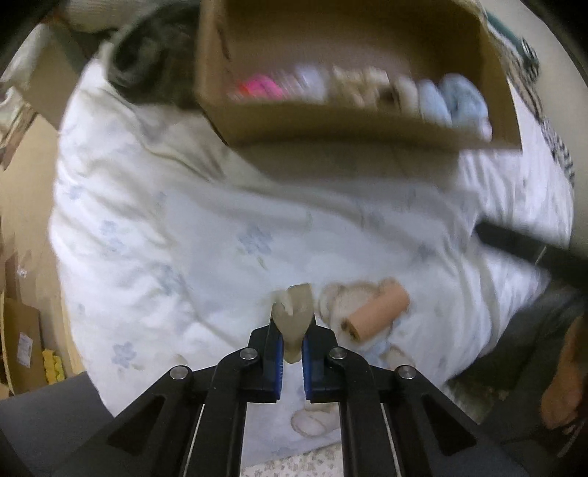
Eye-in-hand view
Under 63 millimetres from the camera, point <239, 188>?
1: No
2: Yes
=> 1: No
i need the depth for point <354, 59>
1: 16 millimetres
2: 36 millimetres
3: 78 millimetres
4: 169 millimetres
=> 4: 169 millimetres
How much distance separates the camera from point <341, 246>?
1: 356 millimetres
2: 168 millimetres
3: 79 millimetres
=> 2: 168 millimetres
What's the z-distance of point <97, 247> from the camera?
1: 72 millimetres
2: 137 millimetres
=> 2: 137 millimetres
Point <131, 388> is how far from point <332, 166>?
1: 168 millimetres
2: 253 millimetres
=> 2: 253 millimetres
